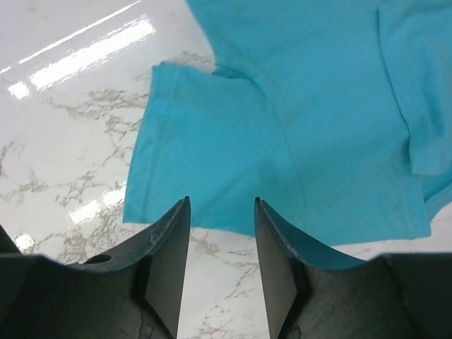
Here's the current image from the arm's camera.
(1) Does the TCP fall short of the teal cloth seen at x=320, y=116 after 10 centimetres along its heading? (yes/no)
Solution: yes
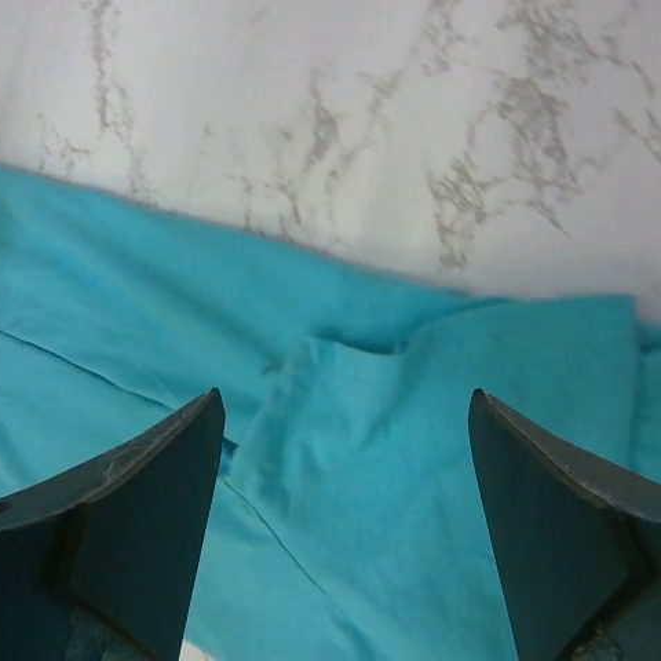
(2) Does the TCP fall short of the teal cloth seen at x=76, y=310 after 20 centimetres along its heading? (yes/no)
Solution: no
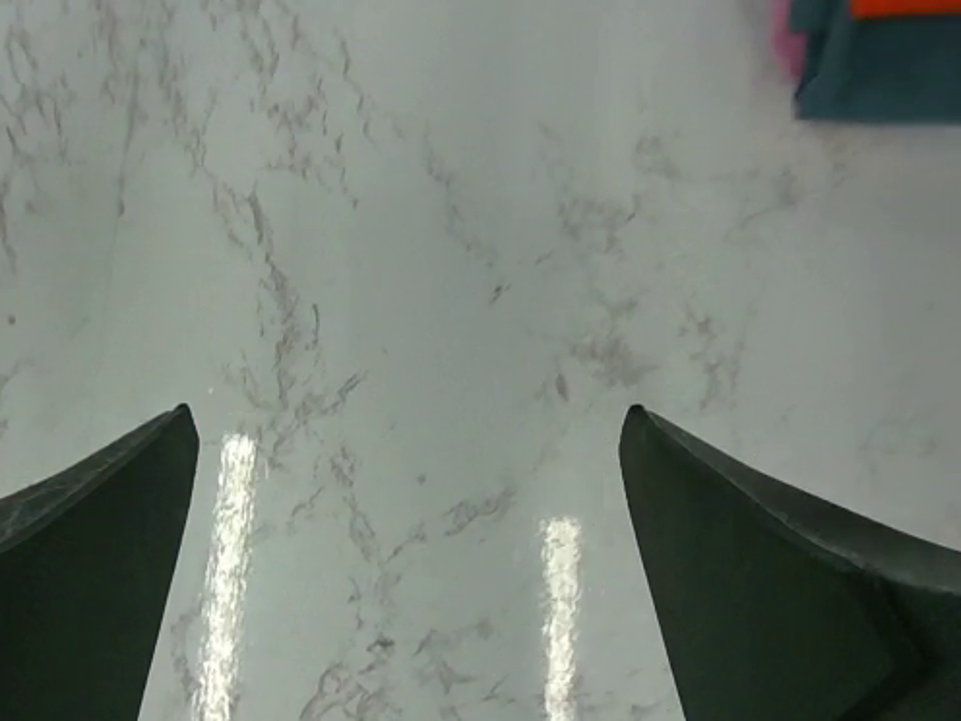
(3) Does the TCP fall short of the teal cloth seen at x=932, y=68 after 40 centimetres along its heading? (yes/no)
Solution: no
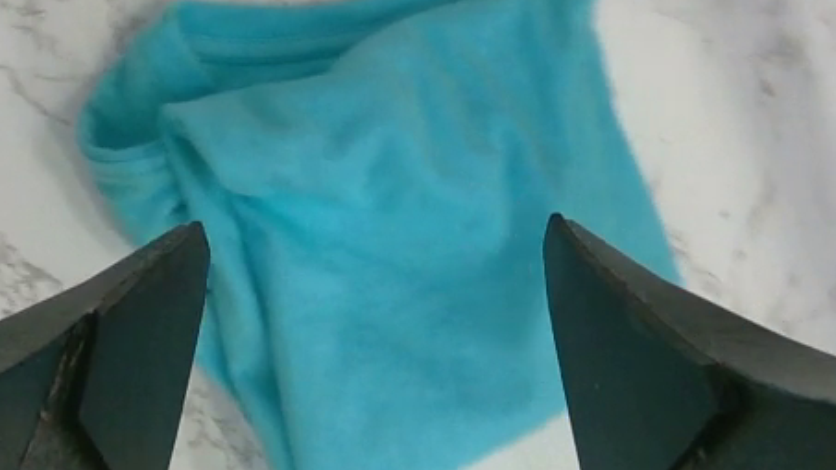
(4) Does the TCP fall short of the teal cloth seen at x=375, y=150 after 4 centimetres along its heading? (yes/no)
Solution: yes
